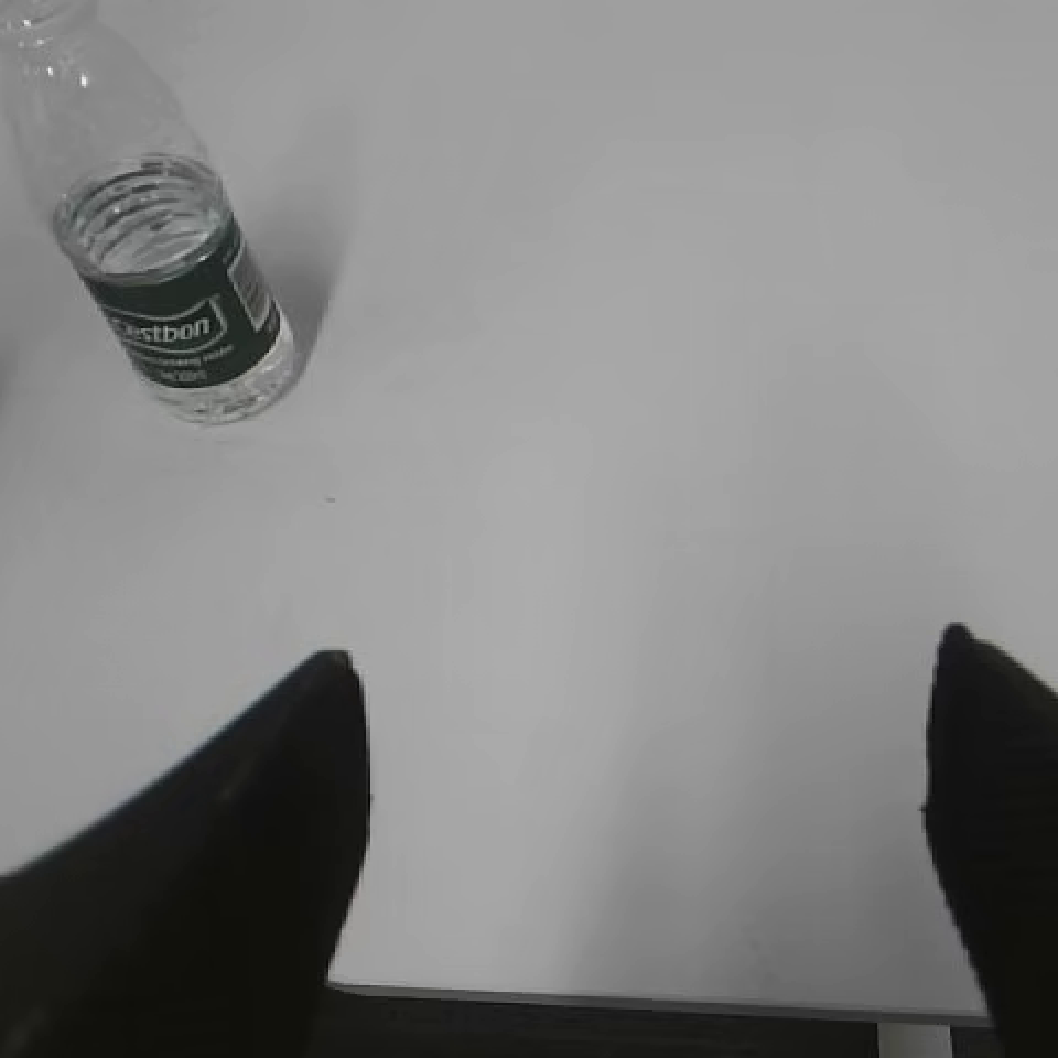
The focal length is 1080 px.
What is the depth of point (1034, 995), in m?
0.094
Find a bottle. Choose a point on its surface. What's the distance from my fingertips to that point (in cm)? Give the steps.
Where the fingertips would meet: at (646, 715), depth ≈ 12.1 cm
Bottle: at (170, 274), depth ≈ 36.0 cm
Forward = object depth - fingertip depth = 36.0 - 12.1 = 23.9 cm
Right of the fingertips ≈ -16.0 cm
Down from the fingertips ≈ -9.6 cm
Straight-line distance = √(forward² + right² + down²) = √(23.9² + (-16.0)² + (-9.6)²) = 30.3 cm
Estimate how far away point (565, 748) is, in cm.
34.7
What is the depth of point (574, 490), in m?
0.405
